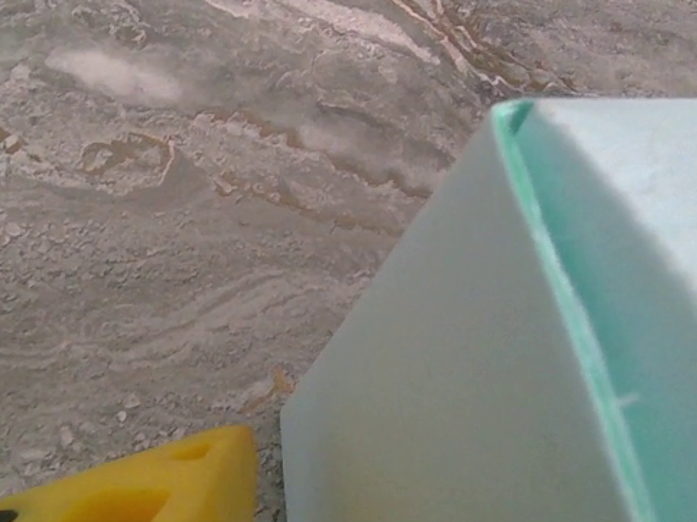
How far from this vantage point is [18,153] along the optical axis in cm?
13.5

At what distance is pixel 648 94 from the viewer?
22.2 centimetres

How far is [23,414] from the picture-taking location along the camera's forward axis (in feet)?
0.39

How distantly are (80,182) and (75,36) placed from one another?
0.04m

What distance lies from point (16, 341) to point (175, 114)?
6.8 cm

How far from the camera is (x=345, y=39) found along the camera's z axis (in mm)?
180

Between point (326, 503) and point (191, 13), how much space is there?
0.14 m

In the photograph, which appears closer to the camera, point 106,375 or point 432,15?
point 106,375

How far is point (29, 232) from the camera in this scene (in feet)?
0.42

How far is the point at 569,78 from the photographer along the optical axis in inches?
8.25

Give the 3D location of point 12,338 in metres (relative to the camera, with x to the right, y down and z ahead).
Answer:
(-0.072, 0.016, 0.121)

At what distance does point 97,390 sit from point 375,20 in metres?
0.14

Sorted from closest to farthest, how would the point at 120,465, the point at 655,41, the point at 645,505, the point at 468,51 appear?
the point at 645,505, the point at 120,465, the point at 468,51, the point at 655,41

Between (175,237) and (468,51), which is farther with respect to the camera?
(468,51)

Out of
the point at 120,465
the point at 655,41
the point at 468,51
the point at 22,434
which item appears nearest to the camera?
the point at 120,465

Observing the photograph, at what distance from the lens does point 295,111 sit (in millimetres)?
164

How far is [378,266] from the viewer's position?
0.16 meters

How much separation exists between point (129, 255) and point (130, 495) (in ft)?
0.24

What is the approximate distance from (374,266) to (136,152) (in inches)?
2.70

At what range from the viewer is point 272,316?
141mm

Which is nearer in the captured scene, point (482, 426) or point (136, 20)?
point (482, 426)

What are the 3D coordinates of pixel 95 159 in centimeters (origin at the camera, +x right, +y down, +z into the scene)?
(-6.3, -2.5, 14.0)

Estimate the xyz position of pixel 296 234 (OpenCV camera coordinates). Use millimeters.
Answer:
(-14, -7, 151)
